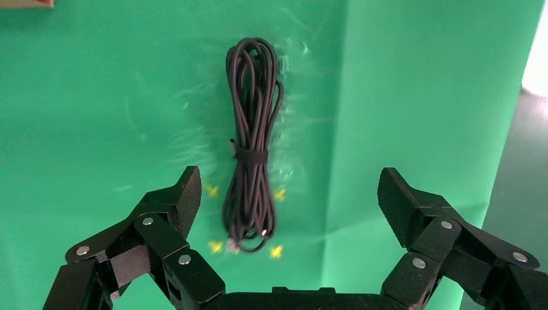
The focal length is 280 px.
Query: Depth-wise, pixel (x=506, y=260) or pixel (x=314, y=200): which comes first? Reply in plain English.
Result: pixel (x=506, y=260)
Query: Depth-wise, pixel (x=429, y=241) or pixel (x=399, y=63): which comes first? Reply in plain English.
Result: pixel (x=429, y=241)
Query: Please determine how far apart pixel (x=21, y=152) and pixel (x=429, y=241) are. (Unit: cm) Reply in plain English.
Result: That's roughly 31.7 centimetres.
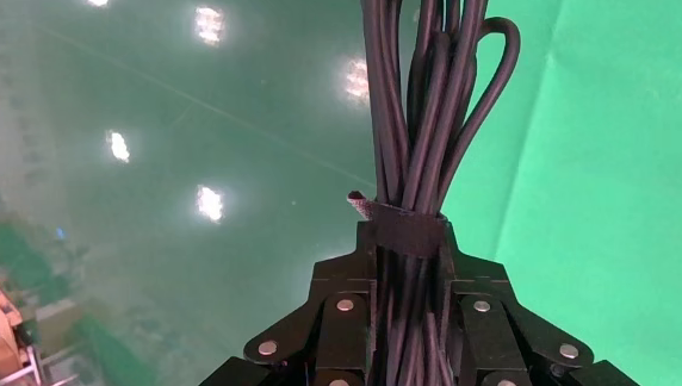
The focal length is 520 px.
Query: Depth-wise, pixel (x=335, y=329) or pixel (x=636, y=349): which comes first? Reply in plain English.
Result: pixel (x=335, y=329)
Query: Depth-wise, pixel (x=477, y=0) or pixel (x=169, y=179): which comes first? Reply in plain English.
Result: pixel (x=477, y=0)
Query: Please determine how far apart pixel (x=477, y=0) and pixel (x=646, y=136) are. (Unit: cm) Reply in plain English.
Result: That's roughly 28.2 centimetres.
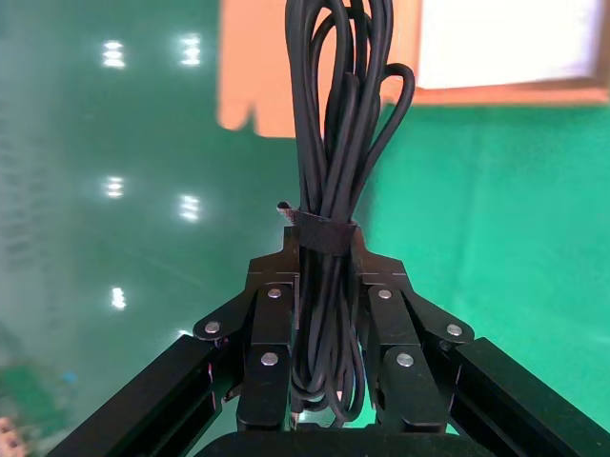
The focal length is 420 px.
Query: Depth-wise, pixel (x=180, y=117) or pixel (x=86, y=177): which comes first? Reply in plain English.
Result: pixel (x=180, y=117)
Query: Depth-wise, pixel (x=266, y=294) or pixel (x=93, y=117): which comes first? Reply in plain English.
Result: pixel (x=266, y=294)
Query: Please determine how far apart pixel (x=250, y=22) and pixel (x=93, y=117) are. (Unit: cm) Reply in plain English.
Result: That's roughly 45.7 centimetres.
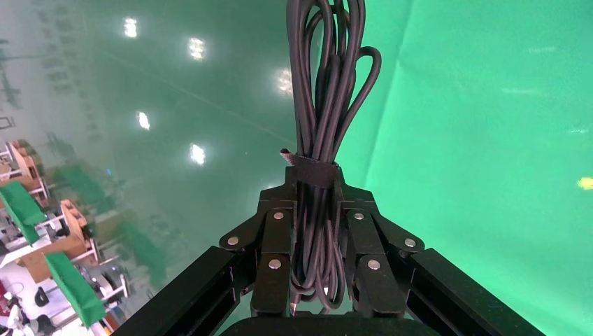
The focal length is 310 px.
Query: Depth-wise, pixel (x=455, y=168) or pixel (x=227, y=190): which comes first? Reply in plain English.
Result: pixel (x=455, y=168)
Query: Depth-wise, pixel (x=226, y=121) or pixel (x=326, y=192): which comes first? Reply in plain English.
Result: pixel (x=326, y=192)
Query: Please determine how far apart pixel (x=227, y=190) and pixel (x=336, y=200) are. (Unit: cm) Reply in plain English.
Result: That's roughly 58.3 centimetres.
